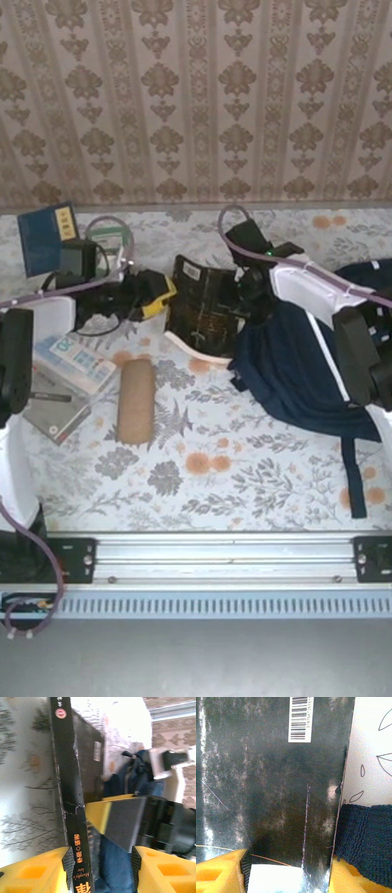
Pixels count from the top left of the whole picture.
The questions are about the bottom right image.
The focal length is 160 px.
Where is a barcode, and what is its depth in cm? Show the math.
Location: (300, 717)
Edge pixels: (289, 719), (312, 720)
Size in the image = √((312 − 289)² + (720 − 719)²) = 23 px
Physical size ≈ 1.0 cm
Distance from the camera = focal length × physical size ÷ size in the image = 160 × 1.0 ÷ 23 = 7.0 cm
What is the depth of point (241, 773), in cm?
8.5
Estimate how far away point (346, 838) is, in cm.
7.0
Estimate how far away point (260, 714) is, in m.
0.07
